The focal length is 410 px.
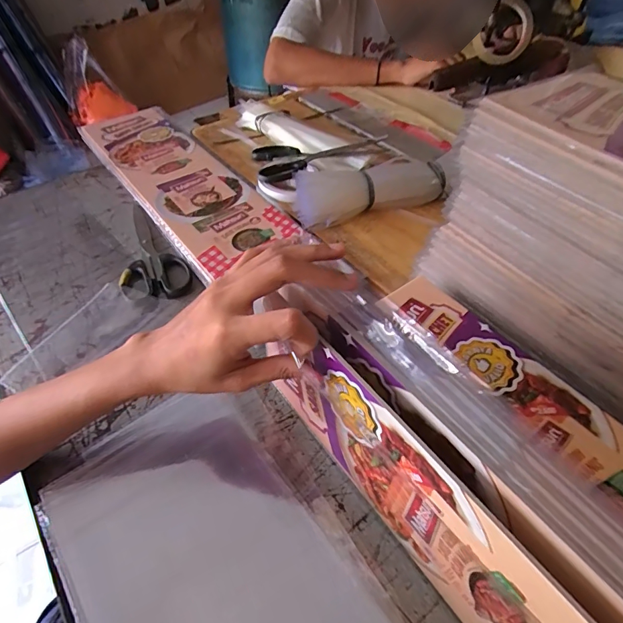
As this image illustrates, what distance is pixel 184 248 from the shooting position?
0.494 m

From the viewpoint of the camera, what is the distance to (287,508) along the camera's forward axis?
0.993 feet

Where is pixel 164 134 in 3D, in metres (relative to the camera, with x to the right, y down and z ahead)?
(-0.243, -0.292, 0.683)

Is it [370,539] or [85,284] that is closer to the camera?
[370,539]

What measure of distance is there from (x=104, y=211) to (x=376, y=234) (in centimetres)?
37.8

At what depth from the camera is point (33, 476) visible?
1.042ft

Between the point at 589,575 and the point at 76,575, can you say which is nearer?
the point at 589,575

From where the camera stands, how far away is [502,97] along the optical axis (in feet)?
0.985

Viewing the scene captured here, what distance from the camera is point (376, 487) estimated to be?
0.276 metres

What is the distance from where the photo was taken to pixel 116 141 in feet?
2.229

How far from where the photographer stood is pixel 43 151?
2319 millimetres

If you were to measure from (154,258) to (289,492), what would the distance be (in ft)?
1.050

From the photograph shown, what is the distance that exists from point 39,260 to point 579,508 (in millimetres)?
578

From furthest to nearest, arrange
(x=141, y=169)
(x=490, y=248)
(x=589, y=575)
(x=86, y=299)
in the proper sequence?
(x=141, y=169), (x=86, y=299), (x=490, y=248), (x=589, y=575)

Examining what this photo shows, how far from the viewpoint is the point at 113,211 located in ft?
1.877

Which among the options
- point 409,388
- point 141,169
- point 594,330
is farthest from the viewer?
point 141,169

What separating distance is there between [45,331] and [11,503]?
1.049 metres

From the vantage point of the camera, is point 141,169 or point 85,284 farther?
point 141,169

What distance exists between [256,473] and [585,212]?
0.294 m

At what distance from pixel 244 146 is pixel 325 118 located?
0.156m

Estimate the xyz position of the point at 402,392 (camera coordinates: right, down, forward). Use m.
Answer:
(0.050, 0.044, 0.227)

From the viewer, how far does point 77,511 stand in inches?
11.62

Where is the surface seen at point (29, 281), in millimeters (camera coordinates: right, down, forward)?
(-328, -35, 481)
